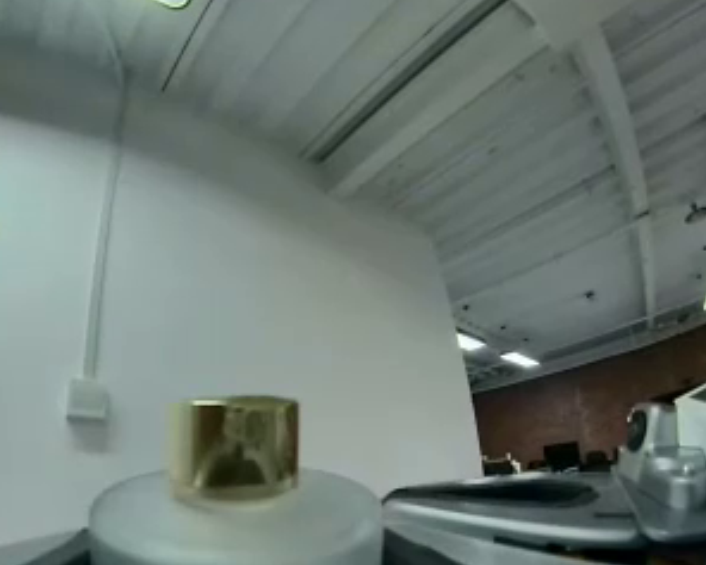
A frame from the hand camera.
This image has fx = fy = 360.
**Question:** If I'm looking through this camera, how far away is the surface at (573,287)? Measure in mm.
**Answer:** 4110 mm

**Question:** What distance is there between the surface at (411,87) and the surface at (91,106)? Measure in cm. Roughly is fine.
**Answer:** 136 cm

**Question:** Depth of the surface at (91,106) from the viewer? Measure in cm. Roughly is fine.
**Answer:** 105 cm

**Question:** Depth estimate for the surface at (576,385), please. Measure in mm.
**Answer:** 6251 mm

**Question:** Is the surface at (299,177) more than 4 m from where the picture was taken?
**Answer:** no

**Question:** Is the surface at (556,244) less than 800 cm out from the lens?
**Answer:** yes

